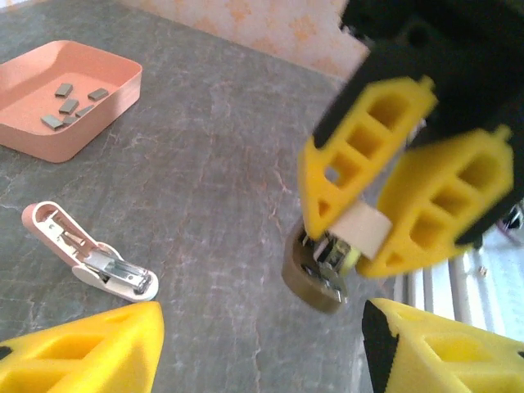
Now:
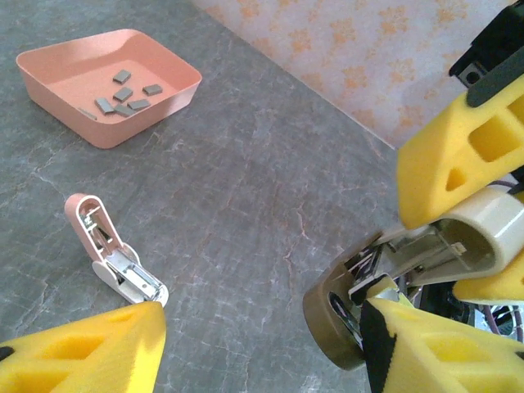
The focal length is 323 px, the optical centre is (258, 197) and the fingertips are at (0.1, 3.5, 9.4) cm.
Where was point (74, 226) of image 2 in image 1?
[40, 238]
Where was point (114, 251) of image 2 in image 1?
[90, 253]
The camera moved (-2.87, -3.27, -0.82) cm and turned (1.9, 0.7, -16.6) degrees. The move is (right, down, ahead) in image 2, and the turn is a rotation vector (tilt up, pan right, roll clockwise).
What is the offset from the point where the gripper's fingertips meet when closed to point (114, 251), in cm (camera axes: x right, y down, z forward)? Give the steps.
In image 1: (90, 253)
Lens distortion: small
Corrected for the turn = (90, 253) rotated by (-1.9, -0.7, 16.6) degrees = (74, 213)
Disparity in x = 74 - 114 = -40 px
Pixels from centre = 74 - 258 = -184 px
Depth = (focal length * move right - pixels from centre * move ahead) / disparity = (323 * (-2.87) - (-184) * (-0.82)) / (-40) = (-927.01 - 150.88) / (-40) = -1077.89 / (-40) = 26.9 cm
Right of the camera = (x - centre x) * depth / focal length = (114 - 258) * 26.9 / 323 = -12.0 cm
Down from the camera = (y - centre y) * depth / focal length = (251 - 197) * 26.9 / 323 = 4.5 cm
Offset = (right, down, depth) - fingertips = (-12.0, 4.5, 26.9) - (0.1, 3.5, 9.4) = (-12.1, 1.0, 17.5) cm
Between the fingers? no
